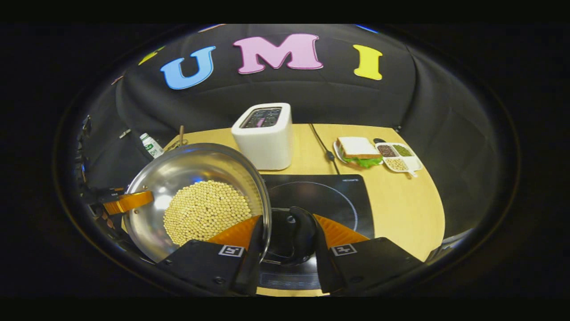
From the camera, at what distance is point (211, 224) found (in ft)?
0.516

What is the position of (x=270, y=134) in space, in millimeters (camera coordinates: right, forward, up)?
(-28, 250, 79)

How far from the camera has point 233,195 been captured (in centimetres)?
19.1

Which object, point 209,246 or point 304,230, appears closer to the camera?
point 209,246

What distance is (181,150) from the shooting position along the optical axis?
0.176m

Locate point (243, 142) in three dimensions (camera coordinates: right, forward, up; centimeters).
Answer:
(-8.6, 26.6, 6.8)

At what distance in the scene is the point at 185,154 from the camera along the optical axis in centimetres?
18.2

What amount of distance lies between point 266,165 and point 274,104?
195mm

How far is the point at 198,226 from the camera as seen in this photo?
0.152 metres

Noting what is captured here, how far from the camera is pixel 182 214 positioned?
0.160 m

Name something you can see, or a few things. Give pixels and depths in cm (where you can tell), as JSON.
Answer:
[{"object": "sandwich plate", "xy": [358, 151]}, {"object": "white toaster", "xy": [264, 133], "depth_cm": 24.8}, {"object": "steel pot", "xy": [178, 178], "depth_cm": 19.0}, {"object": "black induction cooktop", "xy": [334, 196]}, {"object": "divided dish", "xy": [398, 156]}]

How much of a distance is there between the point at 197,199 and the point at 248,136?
0.165 metres

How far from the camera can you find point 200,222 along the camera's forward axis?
0.157 meters

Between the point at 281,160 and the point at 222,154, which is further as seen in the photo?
the point at 281,160

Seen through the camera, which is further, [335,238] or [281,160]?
[281,160]

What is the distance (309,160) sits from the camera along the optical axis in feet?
1.181

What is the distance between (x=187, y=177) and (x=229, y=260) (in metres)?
0.215

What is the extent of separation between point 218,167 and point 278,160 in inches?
5.93
